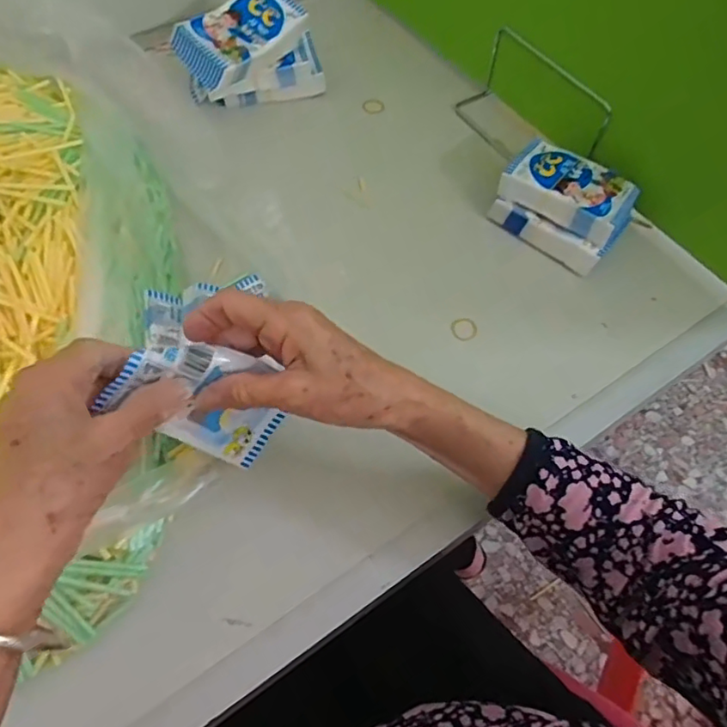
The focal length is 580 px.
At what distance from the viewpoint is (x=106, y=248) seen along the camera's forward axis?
0.415 meters

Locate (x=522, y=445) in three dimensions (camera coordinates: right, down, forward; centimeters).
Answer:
(9.2, 4.8, 33.4)

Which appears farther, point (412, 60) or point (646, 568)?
point (412, 60)

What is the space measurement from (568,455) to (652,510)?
0.056 meters

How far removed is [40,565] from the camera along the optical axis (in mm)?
227

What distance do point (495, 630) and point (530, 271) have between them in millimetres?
327

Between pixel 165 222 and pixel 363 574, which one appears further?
pixel 165 222

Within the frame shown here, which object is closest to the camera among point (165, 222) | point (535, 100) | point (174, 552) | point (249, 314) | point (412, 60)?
point (249, 314)

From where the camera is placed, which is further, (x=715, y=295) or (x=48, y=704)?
(x=715, y=295)

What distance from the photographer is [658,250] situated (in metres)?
0.524

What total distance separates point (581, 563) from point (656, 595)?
43 mm

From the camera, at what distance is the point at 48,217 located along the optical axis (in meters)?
0.425

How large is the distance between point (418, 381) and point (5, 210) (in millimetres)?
326

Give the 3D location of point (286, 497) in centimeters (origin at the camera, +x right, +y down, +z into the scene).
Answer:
(-5.5, 9.6, 40.8)

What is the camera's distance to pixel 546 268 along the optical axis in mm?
515

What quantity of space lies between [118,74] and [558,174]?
1.273 feet

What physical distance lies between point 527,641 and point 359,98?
76.3cm

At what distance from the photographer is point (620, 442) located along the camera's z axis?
1007 mm

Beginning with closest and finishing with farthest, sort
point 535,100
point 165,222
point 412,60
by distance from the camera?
1. point 165,222
2. point 535,100
3. point 412,60

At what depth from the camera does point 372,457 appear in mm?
417

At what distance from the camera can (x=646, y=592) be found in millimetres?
332

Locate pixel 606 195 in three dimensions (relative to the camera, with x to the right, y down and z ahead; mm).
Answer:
(205, -141, 495)

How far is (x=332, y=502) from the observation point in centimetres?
40.7
